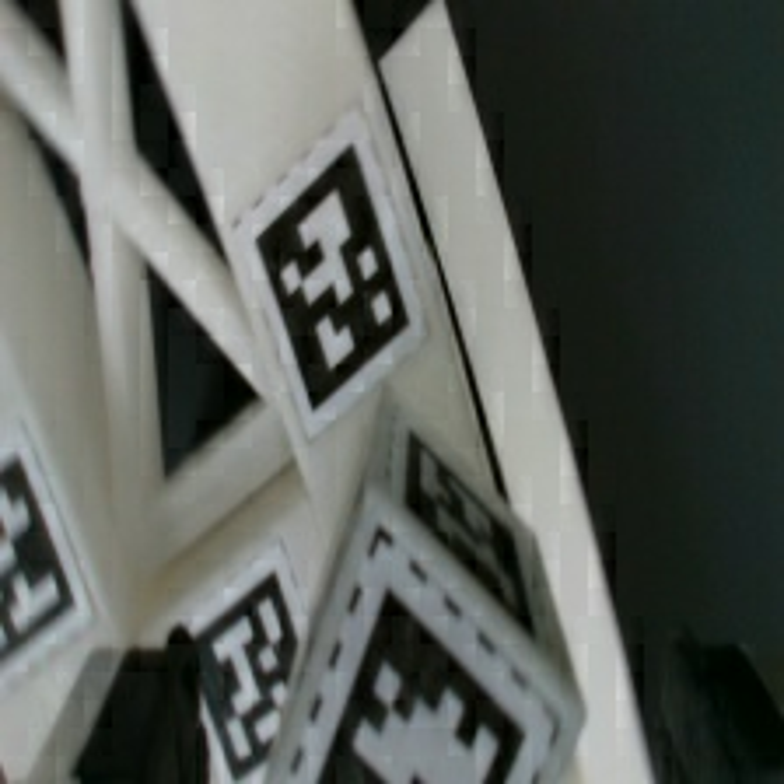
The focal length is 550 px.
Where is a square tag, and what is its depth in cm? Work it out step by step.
Location: (337, 299)
Endpoints: (263, 296), (403, 252)
Span in the image = √((403 - 263)² + (296 - 252)²) = 147 px
Physical span ≈ 2.5 cm
Depth = focal length · physical span / span in the image = 550 · 2.5 / 147 = 9.4 cm
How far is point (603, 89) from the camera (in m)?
0.19
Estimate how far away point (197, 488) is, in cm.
11.0
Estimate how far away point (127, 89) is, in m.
0.11
